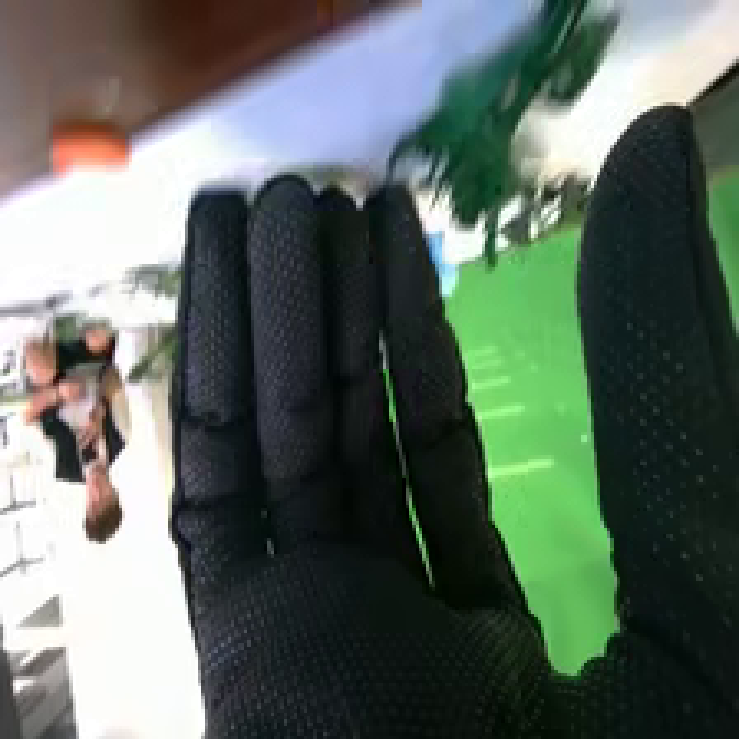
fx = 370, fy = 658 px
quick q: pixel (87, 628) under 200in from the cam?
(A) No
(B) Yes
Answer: (B)
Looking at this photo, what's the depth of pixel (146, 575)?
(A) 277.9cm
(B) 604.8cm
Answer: (A)
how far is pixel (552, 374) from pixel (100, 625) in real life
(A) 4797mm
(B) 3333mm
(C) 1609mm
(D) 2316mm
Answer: (B)
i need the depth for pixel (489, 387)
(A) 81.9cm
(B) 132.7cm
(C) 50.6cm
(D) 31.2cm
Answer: (B)
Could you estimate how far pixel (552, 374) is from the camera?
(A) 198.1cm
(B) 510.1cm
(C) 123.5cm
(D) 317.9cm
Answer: (C)
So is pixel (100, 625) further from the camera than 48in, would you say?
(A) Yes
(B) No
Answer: (A)
